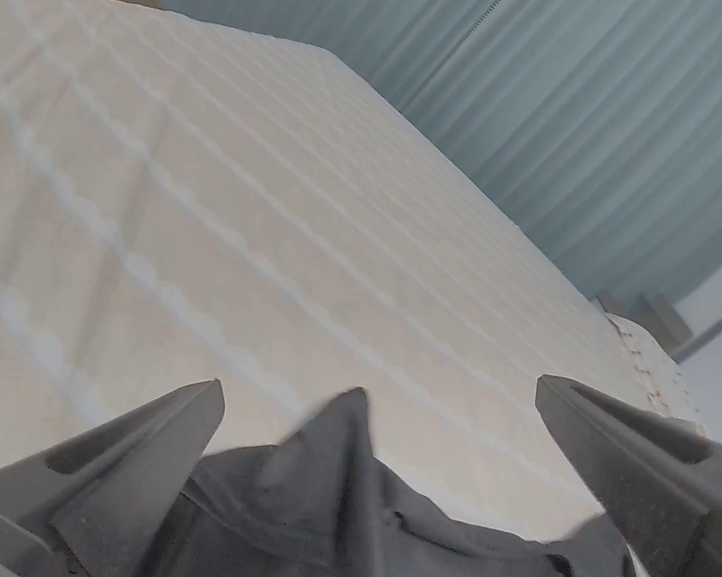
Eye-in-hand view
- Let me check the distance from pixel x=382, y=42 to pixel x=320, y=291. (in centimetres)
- 131.2 centimetres
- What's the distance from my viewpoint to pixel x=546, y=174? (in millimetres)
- 1263 millimetres
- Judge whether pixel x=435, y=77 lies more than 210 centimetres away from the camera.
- no
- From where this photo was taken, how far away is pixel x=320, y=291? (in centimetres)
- 29.1 centimetres
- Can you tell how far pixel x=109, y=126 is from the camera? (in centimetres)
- 22.5 centimetres
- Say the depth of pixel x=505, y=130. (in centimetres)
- 121.6 centimetres
